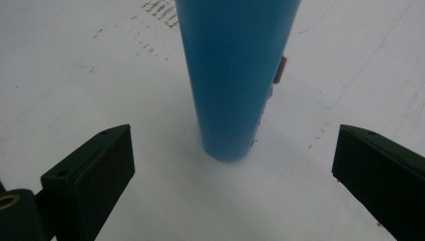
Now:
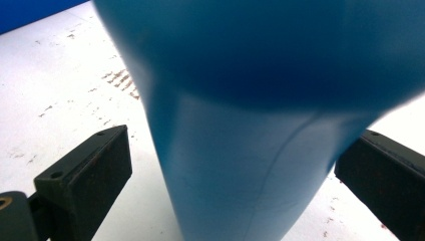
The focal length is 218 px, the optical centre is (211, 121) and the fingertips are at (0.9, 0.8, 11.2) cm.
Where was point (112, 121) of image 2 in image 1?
[150, 45]
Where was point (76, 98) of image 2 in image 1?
[121, 24]
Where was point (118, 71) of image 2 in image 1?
[155, 2]
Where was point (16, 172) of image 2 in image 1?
[82, 77]
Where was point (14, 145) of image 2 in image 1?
[78, 58]
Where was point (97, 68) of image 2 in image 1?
out of view
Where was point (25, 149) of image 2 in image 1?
[86, 62]
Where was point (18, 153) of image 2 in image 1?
[81, 64]
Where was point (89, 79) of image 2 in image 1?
[131, 8]
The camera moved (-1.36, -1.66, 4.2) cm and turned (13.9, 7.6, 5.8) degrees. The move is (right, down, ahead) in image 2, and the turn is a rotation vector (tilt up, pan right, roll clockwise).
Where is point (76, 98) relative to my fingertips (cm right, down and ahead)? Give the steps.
Same point in image 1: (121, 24)
Lens distortion: small
Without the rotation = (121, 24) rotated by (-13.9, -7.6, -5.8) degrees = (86, 89)
Disparity in x = 86 - 76 = 10 px
Pixels from centre = 86 - 211 = -125 px
Depth = (focal length * move right - pixels from centre * move ahead) / disparity = (218 * (-1.36) - (-125) * 4.2) / 10 = (-296.48 - (-525)) / 10 = 228.52 / 10 = 22.9 cm
Right of the camera ~ -14.3 cm
Down from the camera ~ -2.3 cm
Offset = (right, down, depth) - fingertips = (-14.3, -2.3, 22.9) - (0.9, 0.8, 11.2) = (-15.2, -3.1, 11.7) cm
If I closed now, would that point be between the fingertips? no
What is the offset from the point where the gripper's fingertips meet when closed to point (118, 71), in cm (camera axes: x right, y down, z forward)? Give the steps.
Same point in image 1: (155, 2)
Lens distortion: small
Without the rotation = (155, 2) rotated by (-13.9, -7.6, -5.8) degrees = (121, 67)
Disparity in y = 67 - 71 = -4 px, too small to triangulate
Depth by eye ~ 26.0 cm
Right of the camera = (x - centre x) * depth / focal length = (118 - 211) * 26.0 / 218 = -11.1 cm
Down from the camera = (y - centre y) * depth / focal length = (71 - 121) * 26.0 / 218 = -6.0 cm
Offset = (right, down, depth) - fingertips = (-11.1, -6.0, 26.0) - (0.9, 0.8, 11.2) = (-12.0, -6.8, 14.8) cm
If I closed now, would that point be between the fingertips? no
